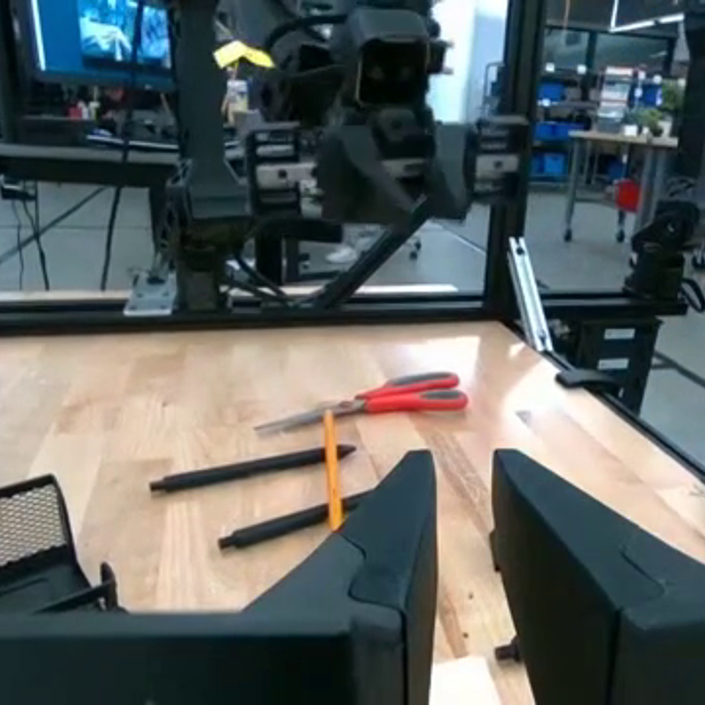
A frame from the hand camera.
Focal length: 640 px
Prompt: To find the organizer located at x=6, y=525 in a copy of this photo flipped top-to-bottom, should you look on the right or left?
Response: left

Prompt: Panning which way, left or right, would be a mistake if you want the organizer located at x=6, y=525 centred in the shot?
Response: right

